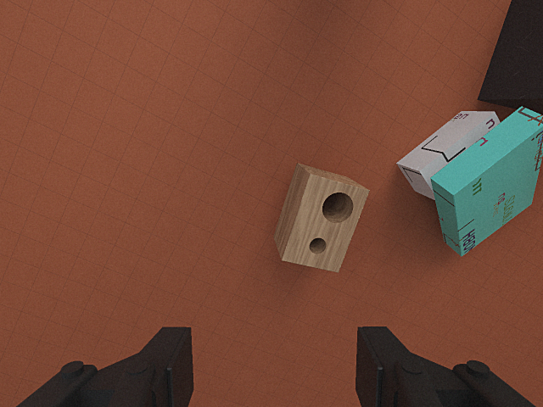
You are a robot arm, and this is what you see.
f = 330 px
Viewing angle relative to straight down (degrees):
18
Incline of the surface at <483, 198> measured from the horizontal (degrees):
30
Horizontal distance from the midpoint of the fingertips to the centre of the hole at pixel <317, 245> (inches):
2.3
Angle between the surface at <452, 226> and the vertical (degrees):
0
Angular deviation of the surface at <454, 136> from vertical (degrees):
1
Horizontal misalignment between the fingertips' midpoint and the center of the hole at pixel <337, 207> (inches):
2.6
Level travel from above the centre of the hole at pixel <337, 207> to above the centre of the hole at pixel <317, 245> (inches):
1.3
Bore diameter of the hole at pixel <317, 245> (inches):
0.5
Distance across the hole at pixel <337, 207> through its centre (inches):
0.9
